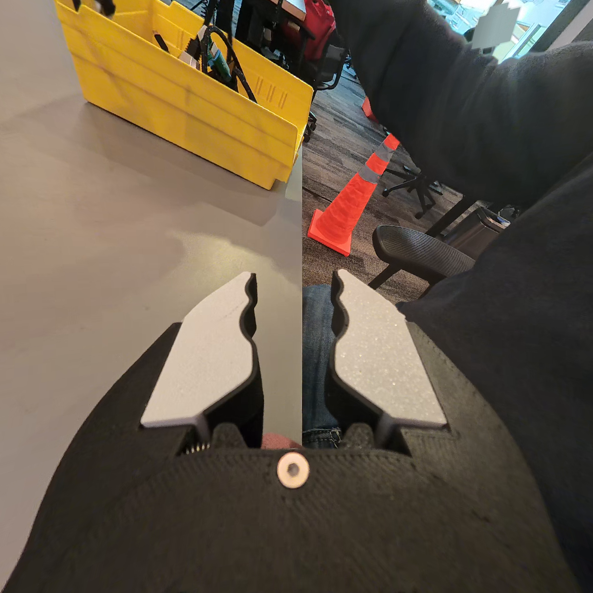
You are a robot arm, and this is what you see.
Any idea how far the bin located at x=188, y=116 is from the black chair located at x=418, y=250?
34.9 centimeters
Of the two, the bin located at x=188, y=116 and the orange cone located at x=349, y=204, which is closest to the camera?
the bin
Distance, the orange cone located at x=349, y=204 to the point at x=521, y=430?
139.3 centimeters
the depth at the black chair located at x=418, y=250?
34.7 centimeters
